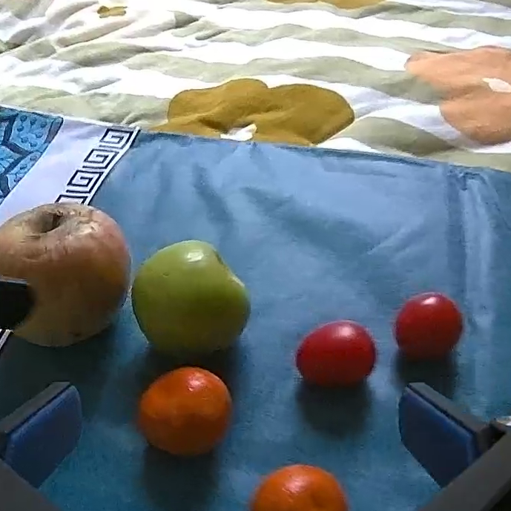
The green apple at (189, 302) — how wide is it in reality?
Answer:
Approximately 48 mm
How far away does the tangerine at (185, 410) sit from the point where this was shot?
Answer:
Approximately 214 mm
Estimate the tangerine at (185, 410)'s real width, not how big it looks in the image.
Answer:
Approximately 38 mm
